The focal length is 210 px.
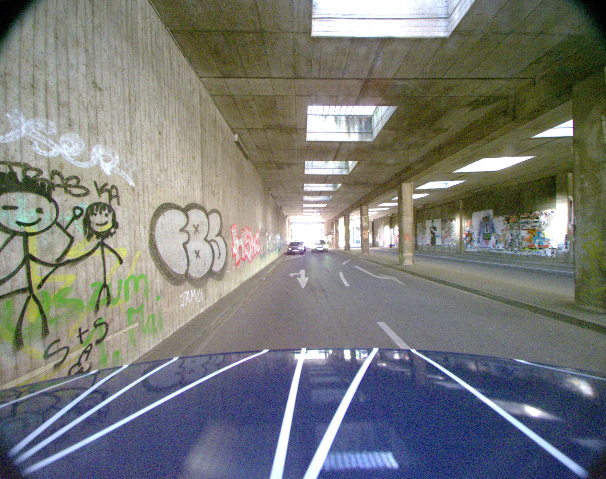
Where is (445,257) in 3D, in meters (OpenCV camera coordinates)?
(11.23, 1.24, 16.95)

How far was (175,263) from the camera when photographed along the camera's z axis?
11.8 feet

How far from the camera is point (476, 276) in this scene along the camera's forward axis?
862cm

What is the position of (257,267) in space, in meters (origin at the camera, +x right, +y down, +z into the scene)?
(-2.20, 1.21, 10.04)

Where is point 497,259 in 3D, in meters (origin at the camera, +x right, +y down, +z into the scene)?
(12.80, 1.13, 14.06)

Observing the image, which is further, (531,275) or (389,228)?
(389,228)

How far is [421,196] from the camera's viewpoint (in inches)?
711

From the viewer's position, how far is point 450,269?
1044 cm

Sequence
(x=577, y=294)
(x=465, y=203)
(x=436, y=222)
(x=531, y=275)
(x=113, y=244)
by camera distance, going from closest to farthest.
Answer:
(x=113, y=244) → (x=577, y=294) → (x=531, y=275) → (x=465, y=203) → (x=436, y=222)

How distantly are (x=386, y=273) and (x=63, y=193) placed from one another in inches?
389

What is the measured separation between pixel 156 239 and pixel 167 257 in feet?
1.22

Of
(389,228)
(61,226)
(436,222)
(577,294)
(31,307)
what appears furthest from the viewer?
(389,228)

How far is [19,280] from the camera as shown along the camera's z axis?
1.61 m

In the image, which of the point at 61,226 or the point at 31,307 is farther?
the point at 61,226

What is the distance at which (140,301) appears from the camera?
9.17 ft

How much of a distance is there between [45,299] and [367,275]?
9.12 metres

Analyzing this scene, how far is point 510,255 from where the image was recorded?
13690mm

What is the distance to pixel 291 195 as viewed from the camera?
617 inches

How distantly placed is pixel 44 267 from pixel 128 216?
40.2 inches

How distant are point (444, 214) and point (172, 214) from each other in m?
22.6

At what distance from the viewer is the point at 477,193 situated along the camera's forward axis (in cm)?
1581

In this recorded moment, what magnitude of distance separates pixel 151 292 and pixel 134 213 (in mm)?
1099

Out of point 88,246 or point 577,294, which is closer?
point 88,246
